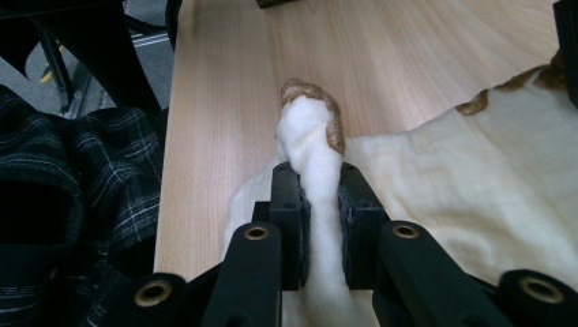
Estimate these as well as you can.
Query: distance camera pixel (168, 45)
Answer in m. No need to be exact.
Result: roughly 1.28 metres
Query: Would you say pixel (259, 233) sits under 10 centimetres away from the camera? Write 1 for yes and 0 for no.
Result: 1
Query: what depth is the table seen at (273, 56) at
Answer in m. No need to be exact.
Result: roughly 0.23 metres
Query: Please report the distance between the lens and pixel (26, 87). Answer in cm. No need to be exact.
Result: roughly 129 centimetres
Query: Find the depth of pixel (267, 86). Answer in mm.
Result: roughly 220 millimetres
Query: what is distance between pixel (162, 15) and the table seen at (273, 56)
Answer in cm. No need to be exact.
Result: roughly 147 centimetres
